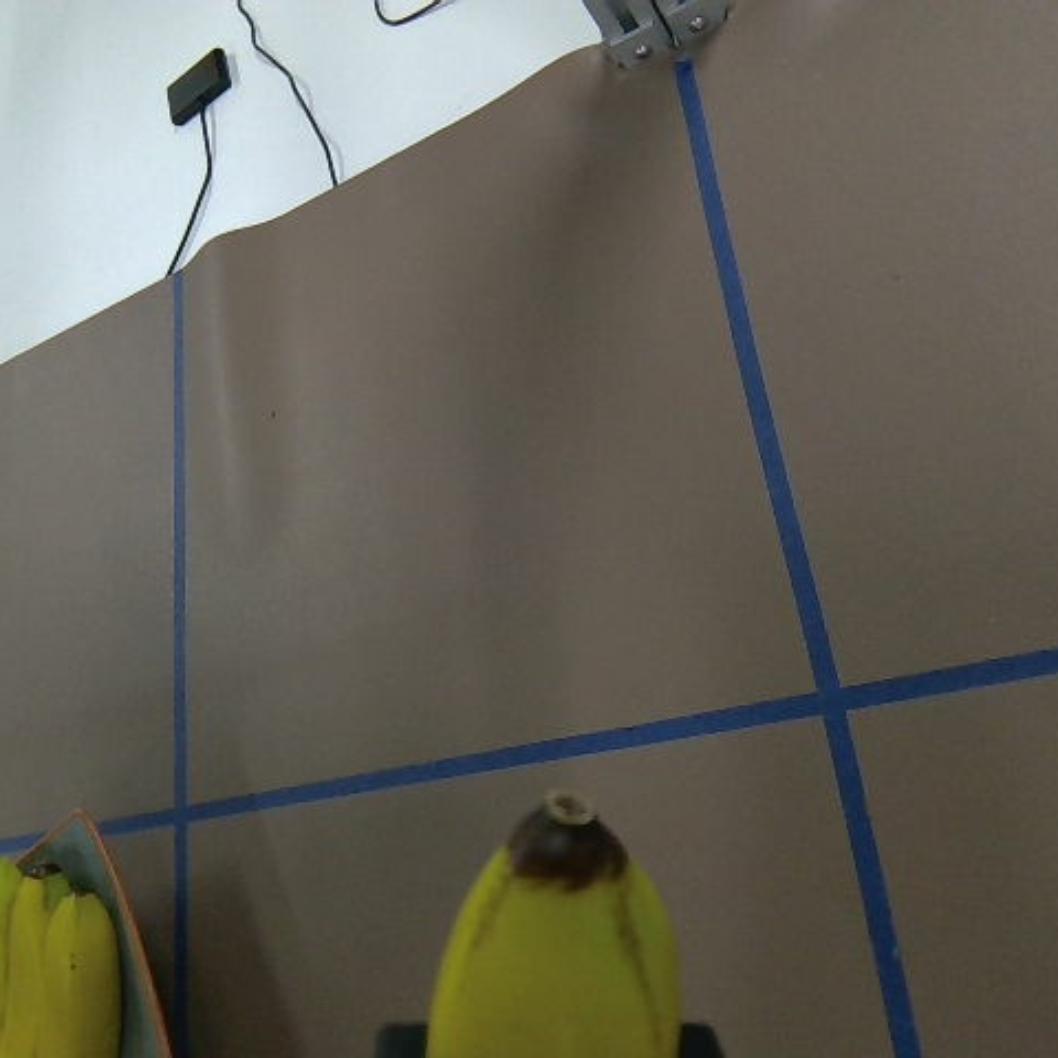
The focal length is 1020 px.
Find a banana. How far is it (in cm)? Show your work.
Pixel: (560, 948)
Endpoints: (455, 924), (668, 924)
Size in pixels = 668 − 455 = 213 px
Actual size ≈ 2.8 cm
Distance = focal length × actual size ÷ size in pixels = 1020 × 2.8 ÷ 213 = 13.4 cm
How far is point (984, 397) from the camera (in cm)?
44.4
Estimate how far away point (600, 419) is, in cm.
54.4
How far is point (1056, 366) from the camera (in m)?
0.431
